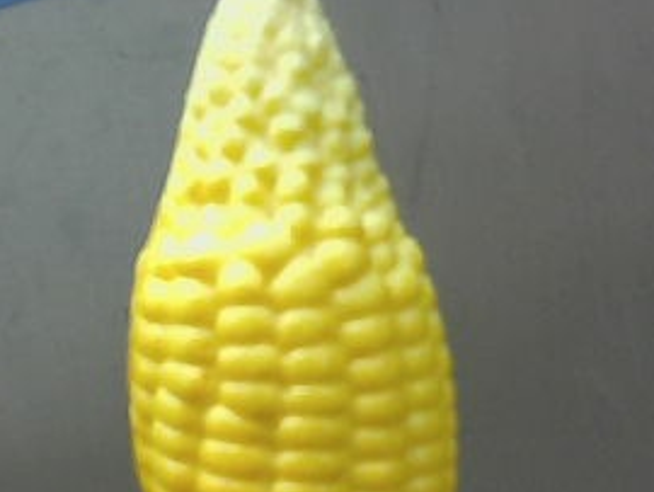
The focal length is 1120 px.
distance point column 81, row 255 to point column 107, row 246 (cm):
1.1
distance point column 582, row 219 to point column 272, row 166 (cm):
26.4
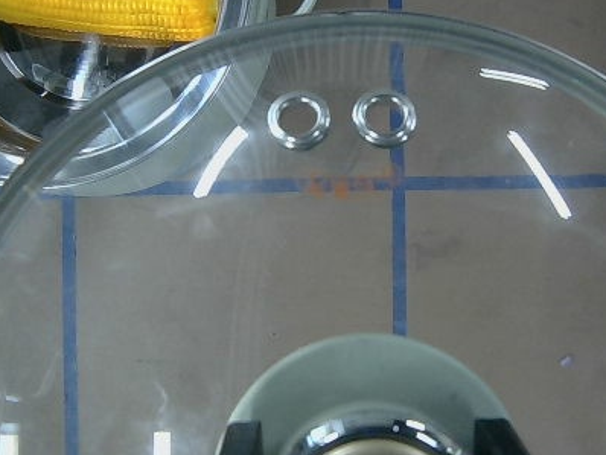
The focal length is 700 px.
distance point column 573, row 384 to point column 495, row 355 (cm):
5.5
distance point column 477, row 19 to point column 591, row 111 (cm):
31.7
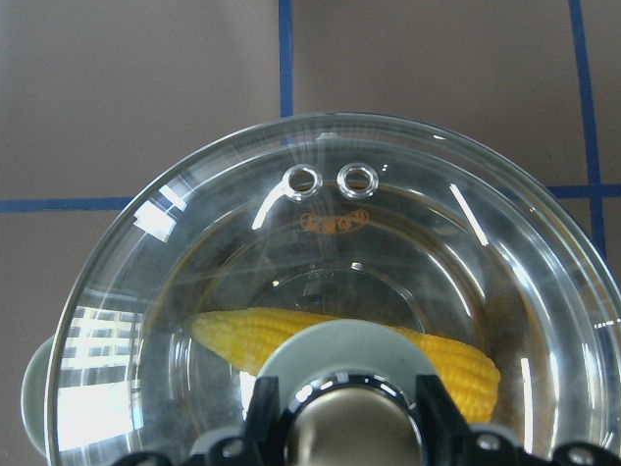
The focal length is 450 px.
distance point column 192, row 146 to point column 242, row 233 (cm):
14.9
distance point column 201, row 325 to point column 538, row 231 (cm):
17.2
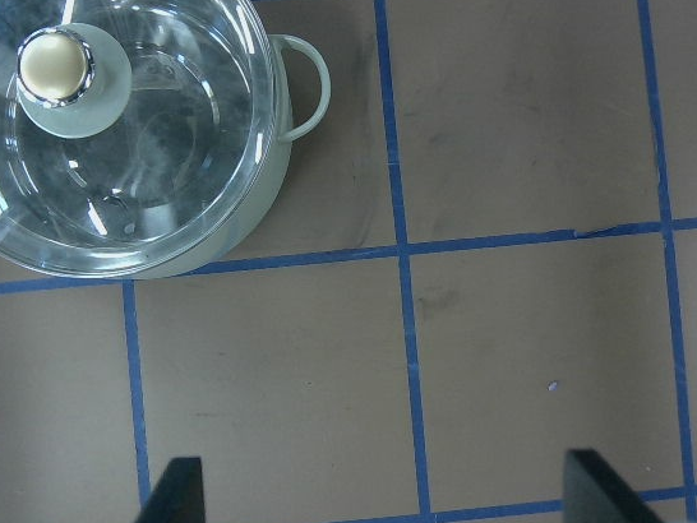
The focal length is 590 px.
distance point column 284, row 163 to point column 545, row 171 (cm):
23.4
distance point column 474, row 412 to point column 626, row 507 (cm):
41.8
